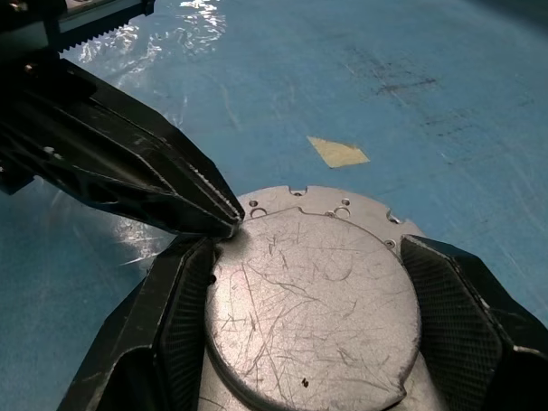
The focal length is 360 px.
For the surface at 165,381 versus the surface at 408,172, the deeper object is the surface at 408,172.
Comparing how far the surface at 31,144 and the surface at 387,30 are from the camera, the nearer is the surface at 31,144.
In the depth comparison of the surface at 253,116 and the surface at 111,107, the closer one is the surface at 111,107.
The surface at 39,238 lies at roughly 15 cm from the camera.
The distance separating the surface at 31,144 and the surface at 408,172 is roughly 17 cm.
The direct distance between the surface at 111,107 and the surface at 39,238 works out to 8 cm.
